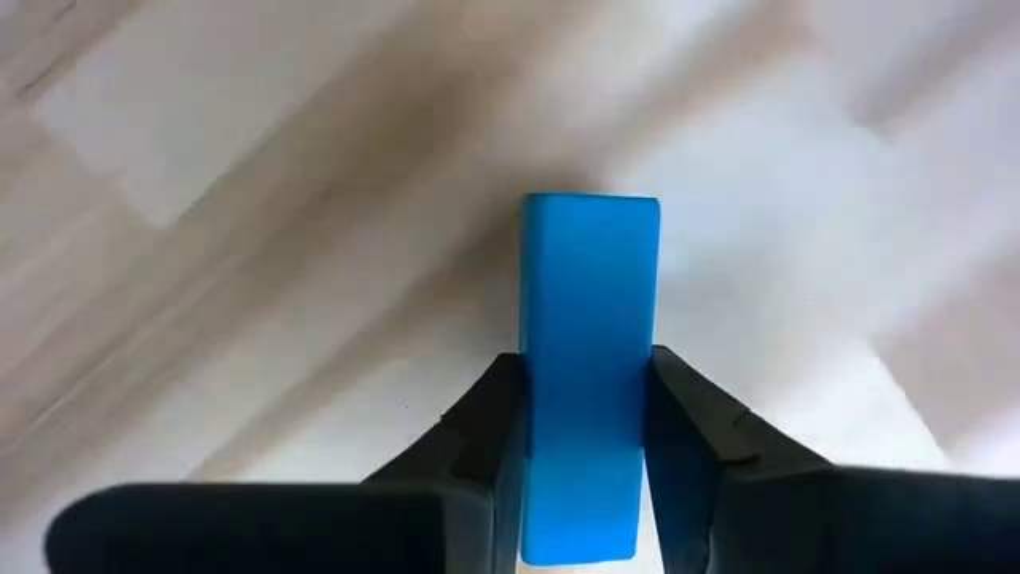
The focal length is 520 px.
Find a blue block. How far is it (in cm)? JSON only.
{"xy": [588, 370], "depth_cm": 9.5}
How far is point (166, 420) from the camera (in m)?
0.116
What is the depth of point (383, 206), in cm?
10.9
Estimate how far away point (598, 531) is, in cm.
9.9
